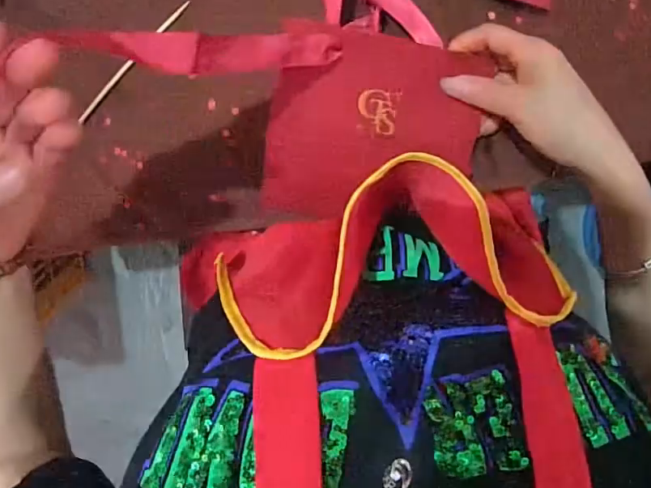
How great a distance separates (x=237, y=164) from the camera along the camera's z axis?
1.133 ft

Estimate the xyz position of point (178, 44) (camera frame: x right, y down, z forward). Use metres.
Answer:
(-0.067, -0.092, 0.210)

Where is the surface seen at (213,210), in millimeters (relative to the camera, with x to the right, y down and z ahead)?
(-82, -24, 358)

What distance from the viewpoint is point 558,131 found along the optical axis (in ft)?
0.876

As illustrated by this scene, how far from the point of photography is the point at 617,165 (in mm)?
260

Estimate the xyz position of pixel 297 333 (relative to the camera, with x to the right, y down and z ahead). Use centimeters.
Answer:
(-1.2, 3.8, 20.9)

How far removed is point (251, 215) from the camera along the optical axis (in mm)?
356

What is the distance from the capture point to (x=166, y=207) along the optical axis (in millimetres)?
360

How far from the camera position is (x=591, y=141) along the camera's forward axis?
0.857 ft

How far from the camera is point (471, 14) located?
1.031 feet

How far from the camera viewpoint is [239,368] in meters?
0.203

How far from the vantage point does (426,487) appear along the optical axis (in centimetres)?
16.1
